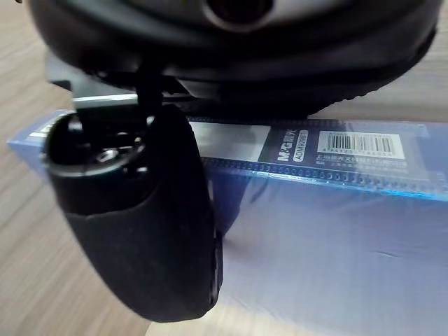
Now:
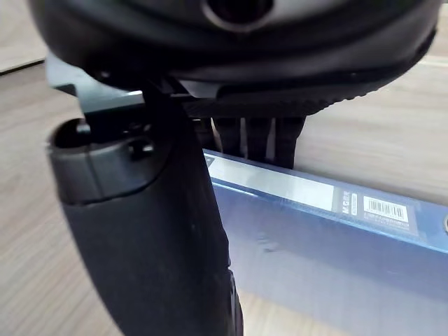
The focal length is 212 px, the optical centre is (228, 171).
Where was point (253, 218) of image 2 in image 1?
hidden
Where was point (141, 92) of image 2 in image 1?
moved
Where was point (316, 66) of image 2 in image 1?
on the gripper
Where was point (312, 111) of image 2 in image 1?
on the gripper
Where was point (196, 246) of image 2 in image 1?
on the gripper
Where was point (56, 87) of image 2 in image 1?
on the gripper
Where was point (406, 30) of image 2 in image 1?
on the gripper
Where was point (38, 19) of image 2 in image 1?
on the gripper
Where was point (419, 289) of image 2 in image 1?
out of view
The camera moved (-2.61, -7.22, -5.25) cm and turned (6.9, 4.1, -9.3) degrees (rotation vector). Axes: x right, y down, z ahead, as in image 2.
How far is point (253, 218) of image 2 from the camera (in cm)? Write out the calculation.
Match in image 1: hidden, so can't triangulate
Estimated depth ≈ 16.9 cm
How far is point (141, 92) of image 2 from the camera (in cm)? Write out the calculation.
Match in image 1: it moved, so can't triangulate
Estimated depth ≈ 5.0 cm
